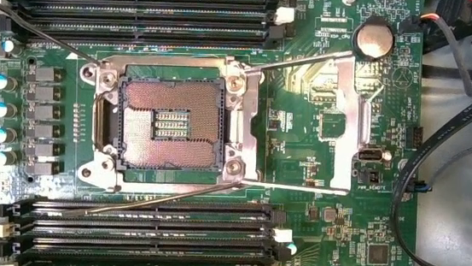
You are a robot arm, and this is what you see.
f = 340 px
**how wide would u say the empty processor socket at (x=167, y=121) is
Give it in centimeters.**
around 5.8 cm

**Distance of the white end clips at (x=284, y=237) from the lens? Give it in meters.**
around 0.174 m

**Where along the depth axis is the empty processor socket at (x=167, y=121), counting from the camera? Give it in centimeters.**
around 18.9 cm

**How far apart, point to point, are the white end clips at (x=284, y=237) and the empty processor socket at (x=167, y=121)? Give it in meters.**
around 0.089 m

